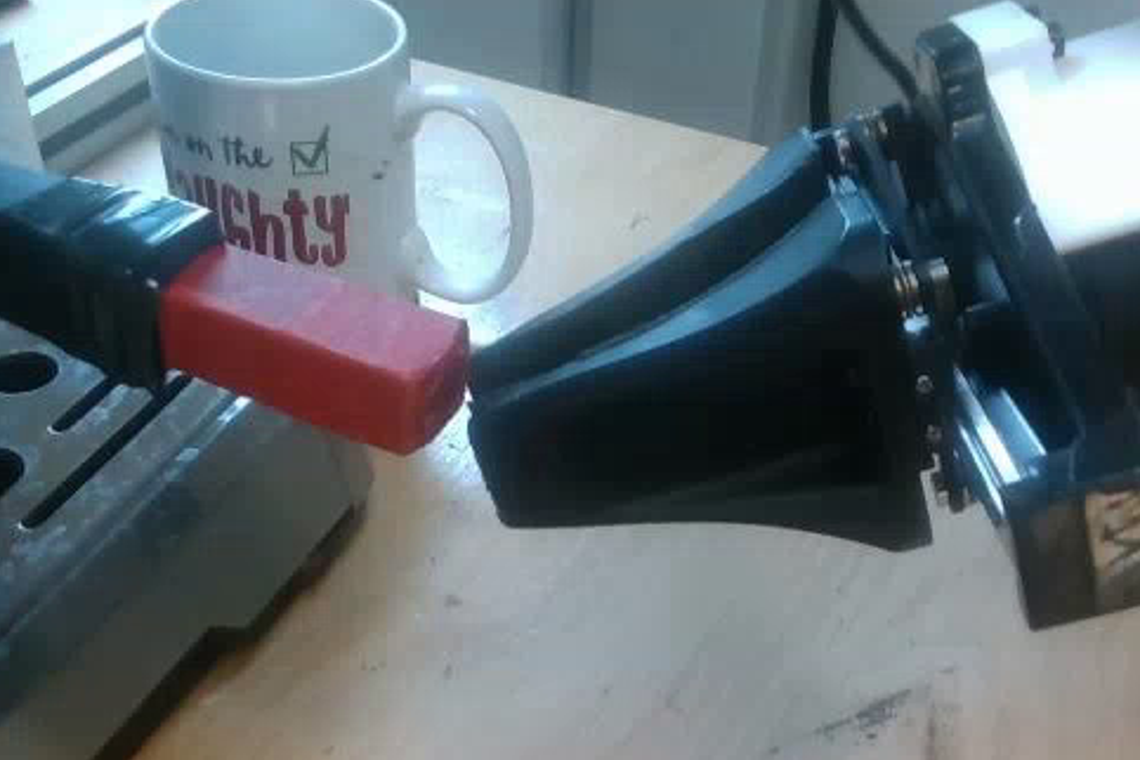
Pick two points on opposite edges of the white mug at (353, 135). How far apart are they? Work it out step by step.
Actual span ≈ 12.2 cm
Endpoints: (148, 71), (531, 191)
Apparent span = √((531 − 148)² + (191 − 71)²) = 401 px
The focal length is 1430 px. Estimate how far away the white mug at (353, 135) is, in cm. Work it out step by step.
Distance from the camera = focal length × actual span / apparent span = 1430 × 12.2 / 401 = 43.5 cm
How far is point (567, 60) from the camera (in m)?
0.95
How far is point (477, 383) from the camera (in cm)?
24.2
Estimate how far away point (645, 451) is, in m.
0.24
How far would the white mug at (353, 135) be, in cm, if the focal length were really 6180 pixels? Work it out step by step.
Distance from the camera = focal length × actual span / apparent span = 6180 × 12.2 / 401 = 188.0 cm
